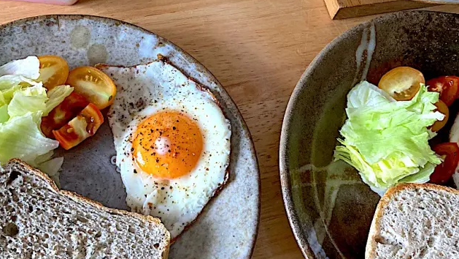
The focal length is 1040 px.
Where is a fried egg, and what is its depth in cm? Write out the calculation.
Location: (168, 141)
Opposite edges: (149, 61), (187, 224)
Size in pixels = √((187 - 149)² + (224 - 61)²) = 167 px
Physical size ≈ 9.1 cm
Distance = focal length × physical size / size in pixels = 1040 × 9.1 / 167 = 56.7 cm
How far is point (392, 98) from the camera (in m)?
0.60
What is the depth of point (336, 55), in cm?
59.6
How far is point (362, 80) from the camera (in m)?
0.61
